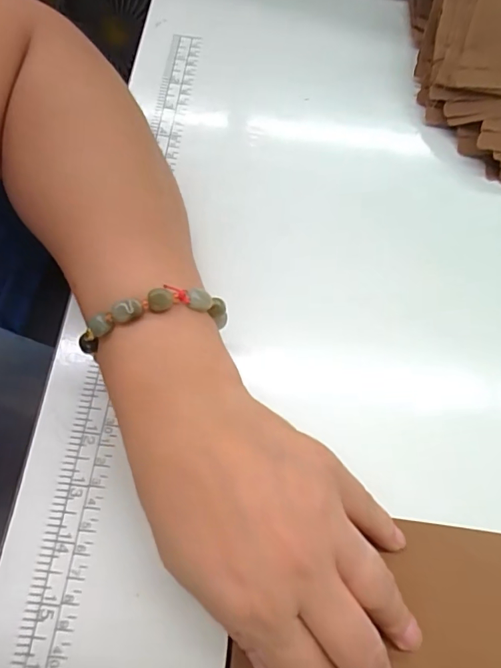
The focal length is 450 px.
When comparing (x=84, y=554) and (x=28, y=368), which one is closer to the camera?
(x=84, y=554)

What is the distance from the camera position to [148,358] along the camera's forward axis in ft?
0.64

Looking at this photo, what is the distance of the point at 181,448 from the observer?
18.7cm

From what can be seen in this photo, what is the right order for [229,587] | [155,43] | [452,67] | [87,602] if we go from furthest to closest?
[155,43]
[452,67]
[87,602]
[229,587]

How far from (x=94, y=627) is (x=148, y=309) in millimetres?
147

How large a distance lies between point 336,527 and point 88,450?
12.9cm

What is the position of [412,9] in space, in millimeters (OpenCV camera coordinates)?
(132, -270, 368)

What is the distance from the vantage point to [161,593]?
0.22m

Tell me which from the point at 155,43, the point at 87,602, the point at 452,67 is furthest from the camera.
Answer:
the point at 155,43

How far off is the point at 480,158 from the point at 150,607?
1.128 ft

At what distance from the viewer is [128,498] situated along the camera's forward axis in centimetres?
23.2

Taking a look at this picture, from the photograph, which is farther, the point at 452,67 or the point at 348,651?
the point at 452,67

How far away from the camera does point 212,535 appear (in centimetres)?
18.0

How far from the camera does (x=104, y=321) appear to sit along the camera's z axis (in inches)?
7.71

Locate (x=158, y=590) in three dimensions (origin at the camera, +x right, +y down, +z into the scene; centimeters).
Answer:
(-4.4, 11.9, 21.9)

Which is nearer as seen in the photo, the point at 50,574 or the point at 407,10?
the point at 50,574

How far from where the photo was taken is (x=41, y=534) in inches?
8.71

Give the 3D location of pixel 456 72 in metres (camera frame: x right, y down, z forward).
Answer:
(0.144, -0.186, 0.318)

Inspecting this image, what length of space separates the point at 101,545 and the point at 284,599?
97 mm

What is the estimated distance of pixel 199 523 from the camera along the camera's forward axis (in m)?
0.18

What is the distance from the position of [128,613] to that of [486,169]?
1.147 ft

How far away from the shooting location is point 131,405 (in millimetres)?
192

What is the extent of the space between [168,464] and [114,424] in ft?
0.22
